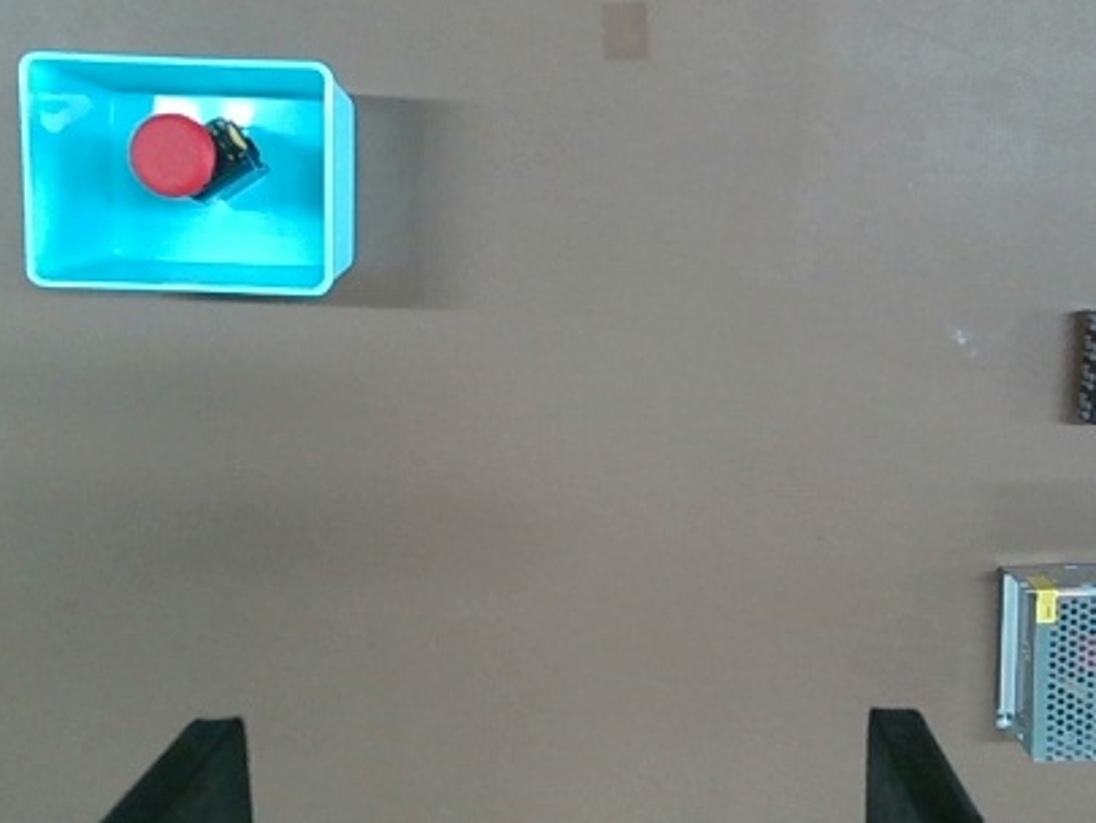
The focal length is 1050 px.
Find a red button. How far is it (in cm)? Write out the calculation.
Position in the image: (174, 155)
Opposite edges: (131, 155), (215, 155)
Size in pixels = 215 - 131 = 84 px
True size ≈ 3.8 cm
Distance = focal length * true size / size in pixels = 1050 * 3.8 / 84 = 47.5 cm
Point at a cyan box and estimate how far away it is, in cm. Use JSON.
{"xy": [101, 234], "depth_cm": 54.6}
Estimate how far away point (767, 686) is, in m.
0.60
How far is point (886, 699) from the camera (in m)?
0.60
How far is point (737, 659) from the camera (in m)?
0.60
